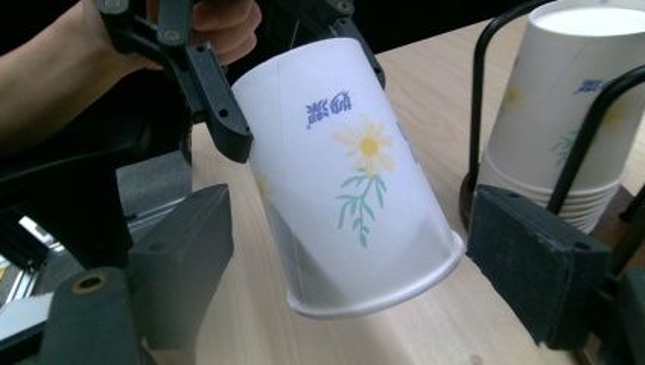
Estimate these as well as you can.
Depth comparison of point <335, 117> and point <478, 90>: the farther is point <478, 90>.
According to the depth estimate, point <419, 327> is 7.5 inches from the camera.
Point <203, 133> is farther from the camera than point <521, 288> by 13.1 inches.
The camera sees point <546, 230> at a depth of 2.8 inches.
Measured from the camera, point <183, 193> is 56.1 inches away.
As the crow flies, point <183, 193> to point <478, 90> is 55.7 inches.
